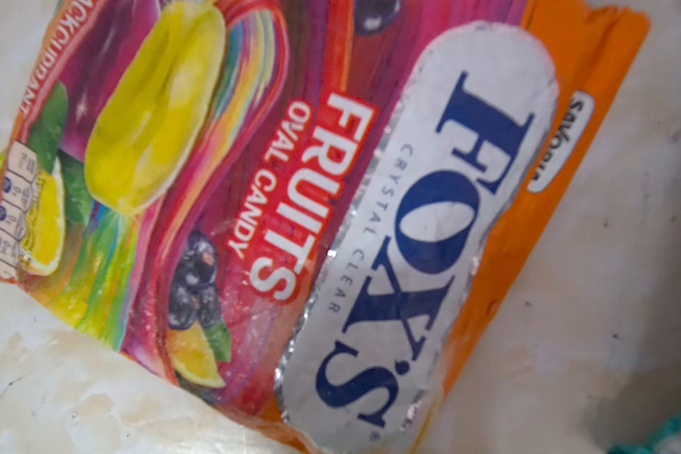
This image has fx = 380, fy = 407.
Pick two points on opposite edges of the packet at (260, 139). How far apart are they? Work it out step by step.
Real size ≈ 13.9 cm
Edges: (50, 24), (513, 279)
Apparent size = √((513 − 50)² + (279 − 24)²) = 529 px
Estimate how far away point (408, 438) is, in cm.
9.4
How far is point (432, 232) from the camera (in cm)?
8.3
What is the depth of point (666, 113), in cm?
10.3
